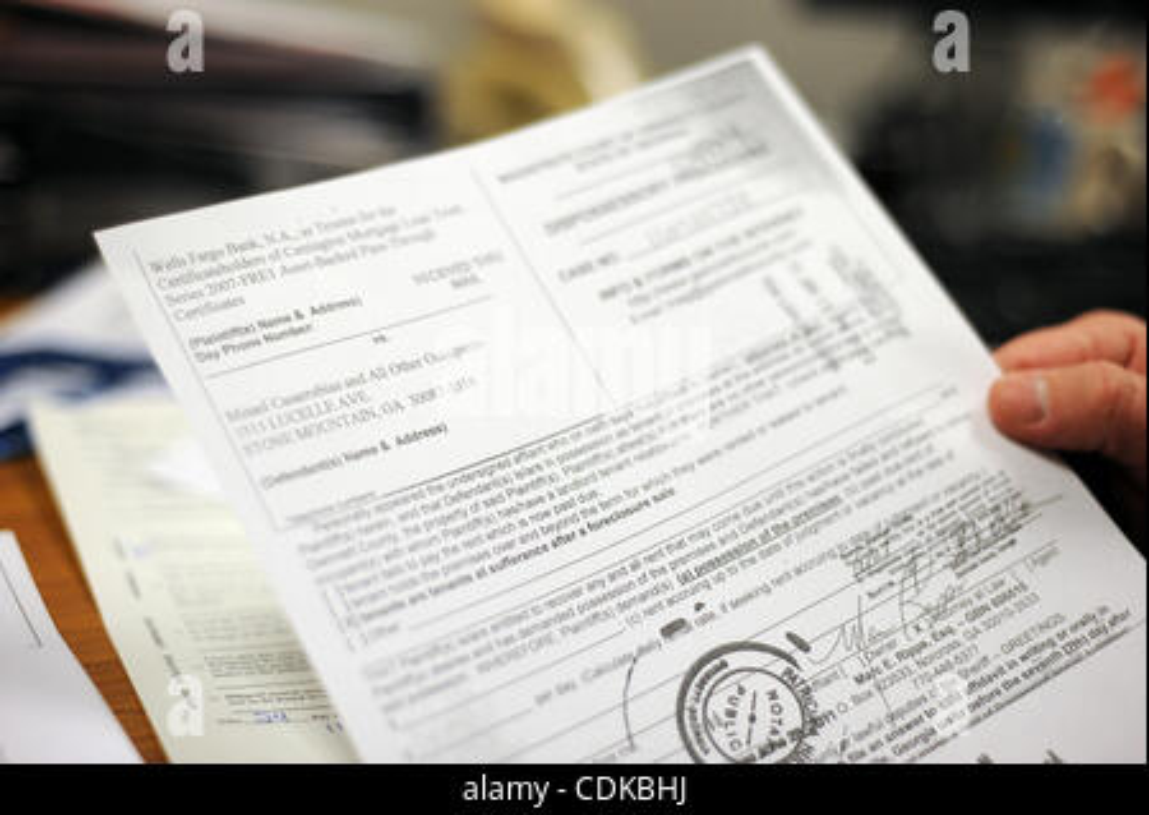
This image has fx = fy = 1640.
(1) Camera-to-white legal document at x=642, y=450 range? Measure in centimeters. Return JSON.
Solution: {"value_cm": 52.1}
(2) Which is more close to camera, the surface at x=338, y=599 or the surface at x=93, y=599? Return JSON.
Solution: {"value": "surface at x=338, y=599"}
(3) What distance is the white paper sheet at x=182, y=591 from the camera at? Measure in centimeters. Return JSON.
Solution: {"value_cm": 56.0}
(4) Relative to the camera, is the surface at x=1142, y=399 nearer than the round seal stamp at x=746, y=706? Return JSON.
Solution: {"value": false}
